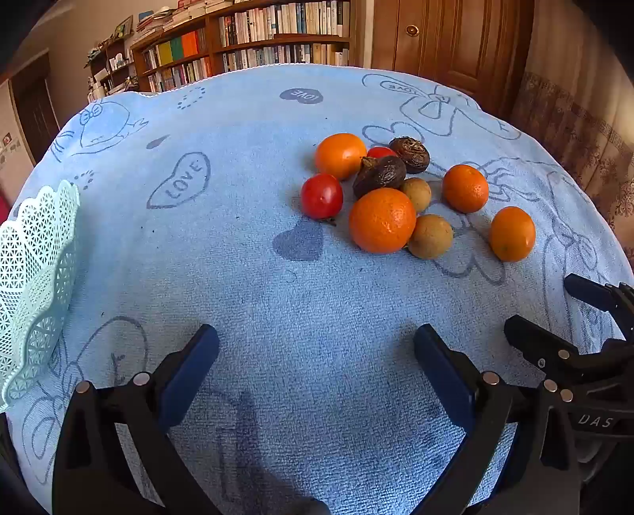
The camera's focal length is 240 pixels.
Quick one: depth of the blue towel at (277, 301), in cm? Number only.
12.3
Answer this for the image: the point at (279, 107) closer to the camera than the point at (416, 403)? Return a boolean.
false
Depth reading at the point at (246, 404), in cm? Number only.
9.1
